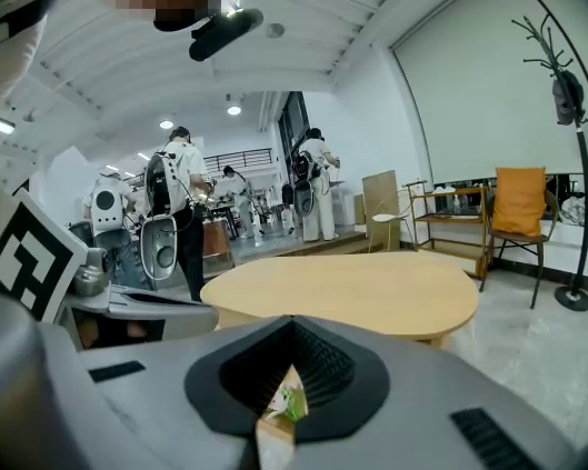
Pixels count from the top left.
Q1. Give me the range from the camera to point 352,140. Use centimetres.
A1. It's roughly 237.1 centimetres from the lens.

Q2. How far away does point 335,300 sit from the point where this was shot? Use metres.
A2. I'd say 0.439 metres.

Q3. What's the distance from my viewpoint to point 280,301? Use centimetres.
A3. 48.3 centimetres from the camera.

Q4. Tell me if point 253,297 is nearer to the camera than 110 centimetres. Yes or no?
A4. yes

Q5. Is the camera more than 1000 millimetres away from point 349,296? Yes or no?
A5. no

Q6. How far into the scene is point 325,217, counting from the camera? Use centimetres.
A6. Around 217.8 centimetres.

